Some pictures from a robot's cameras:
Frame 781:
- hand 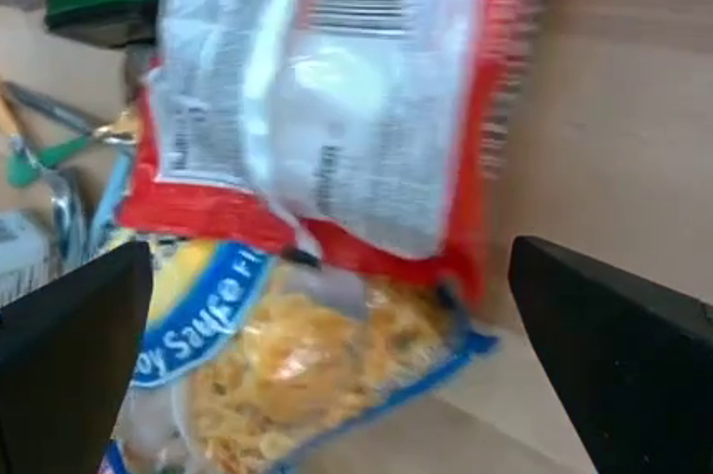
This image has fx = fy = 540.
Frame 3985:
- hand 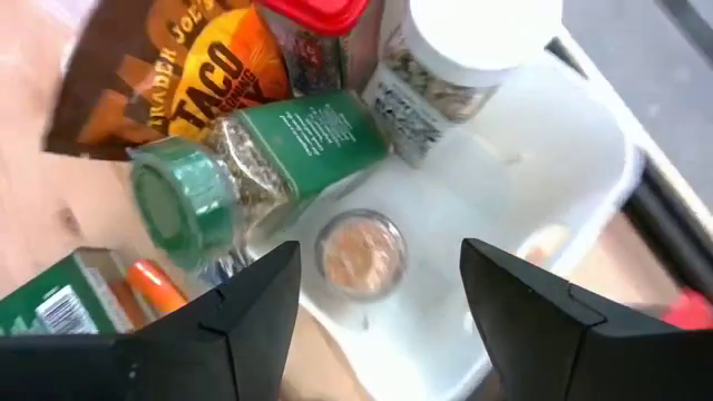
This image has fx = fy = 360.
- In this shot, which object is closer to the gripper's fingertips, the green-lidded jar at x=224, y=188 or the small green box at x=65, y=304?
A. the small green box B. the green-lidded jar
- B. the green-lidded jar
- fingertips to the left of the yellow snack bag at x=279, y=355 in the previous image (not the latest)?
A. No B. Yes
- A. No
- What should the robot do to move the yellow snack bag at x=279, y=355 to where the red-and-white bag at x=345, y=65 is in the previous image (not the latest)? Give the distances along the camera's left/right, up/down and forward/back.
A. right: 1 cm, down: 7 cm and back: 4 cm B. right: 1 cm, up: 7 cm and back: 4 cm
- B. right: 1 cm, up: 7 cm and back: 4 cm
